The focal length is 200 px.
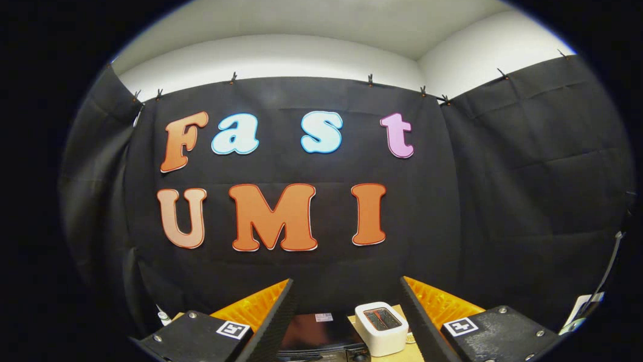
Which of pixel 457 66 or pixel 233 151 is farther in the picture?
pixel 457 66

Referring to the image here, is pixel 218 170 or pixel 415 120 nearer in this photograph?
pixel 218 170

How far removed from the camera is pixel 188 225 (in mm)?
687

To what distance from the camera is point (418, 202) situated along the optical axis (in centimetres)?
83.7

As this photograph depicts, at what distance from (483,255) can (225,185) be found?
1.241 m

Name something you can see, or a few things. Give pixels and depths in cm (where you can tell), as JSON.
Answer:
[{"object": "white pop-up toaster", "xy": [381, 328], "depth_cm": 35.6}, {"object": "black toaster oven", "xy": [319, 348]}]

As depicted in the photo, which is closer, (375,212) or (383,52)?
(375,212)

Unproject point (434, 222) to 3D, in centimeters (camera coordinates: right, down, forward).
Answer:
(54.1, 22.3, 82.5)

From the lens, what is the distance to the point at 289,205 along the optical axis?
2.465 feet

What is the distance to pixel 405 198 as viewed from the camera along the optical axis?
0.832 metres

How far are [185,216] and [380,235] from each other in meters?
0.843

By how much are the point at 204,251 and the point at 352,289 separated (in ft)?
2.136

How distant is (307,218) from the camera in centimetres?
75.0

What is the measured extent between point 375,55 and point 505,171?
1410 mm

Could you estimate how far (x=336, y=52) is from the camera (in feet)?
4.059

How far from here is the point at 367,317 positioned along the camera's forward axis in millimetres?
423

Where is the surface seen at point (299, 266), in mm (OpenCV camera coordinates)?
(-92, 378, 706)

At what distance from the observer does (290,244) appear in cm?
71.9
